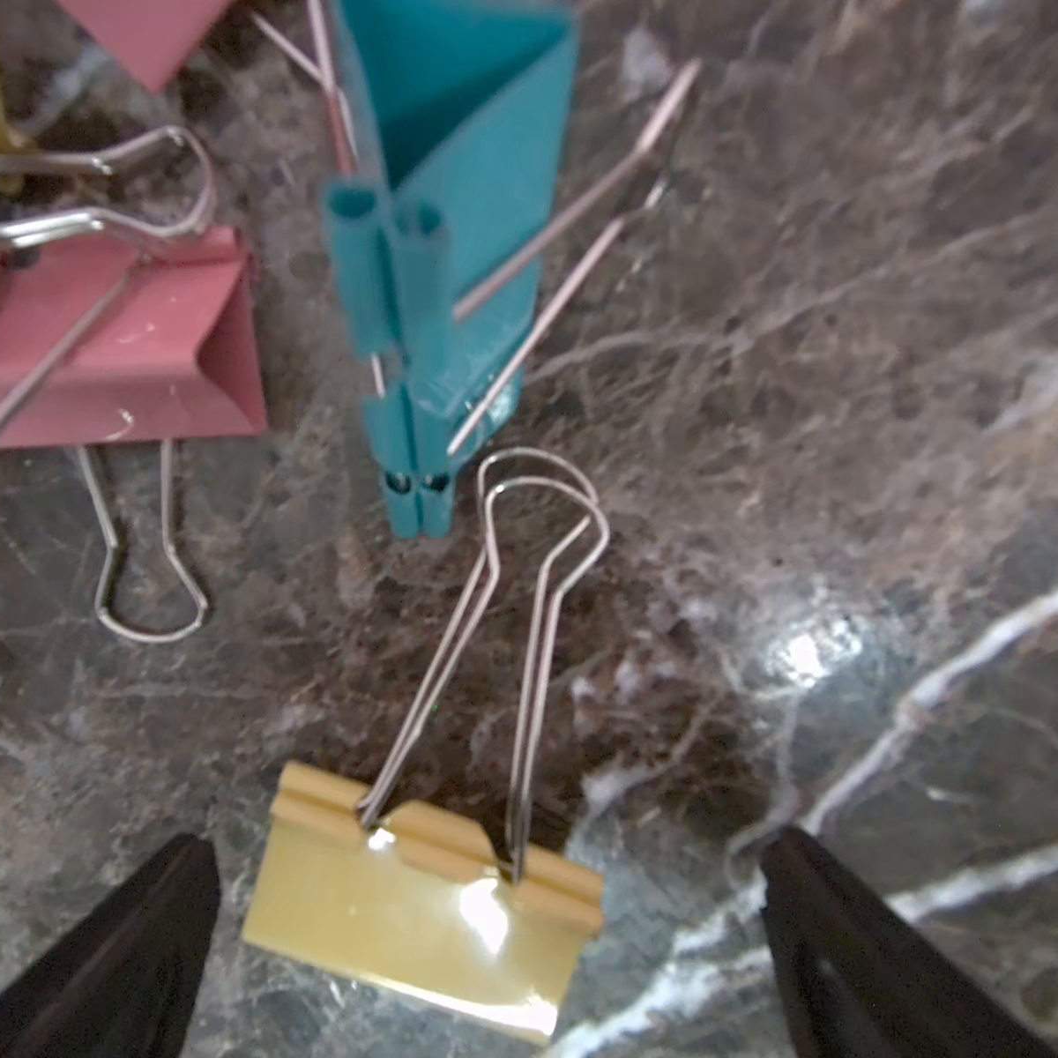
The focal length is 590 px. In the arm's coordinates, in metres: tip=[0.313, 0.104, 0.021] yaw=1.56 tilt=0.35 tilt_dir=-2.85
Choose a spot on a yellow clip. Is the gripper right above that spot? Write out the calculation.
Yellow clip: at (419, 907)
Going straight down, the gripper lands at: (484, 868)
Offset right in the picture ≈ -0.009 m
Offset up in the picture ≈ -0.001 m
Picture right, in the arm's axes = (cos(yaw), sin(yaw)) = (cos(1.56), sin(1.56)) = (0.011, 1.000)
Picture up, in the arm's axes = (-sin(yaw), cos(yaw)) = (-1.000, 0.011)
Move = offset right * picture right + offset up * picture up = -0.009 * (0.011, 1.000) + (-0.001) * (-1.000, 0.011) = (0.001, -0.009) m
Target = tip + move = (0.313, 0.104) + (0.001, -0.009) = (0.314, 0.095) m
Distance to move = sqrt(0.001^2 + (-0.009)^2) = 0.009 m
Lined up (within 0.02 m)? 0.009 < 0.02, so yes
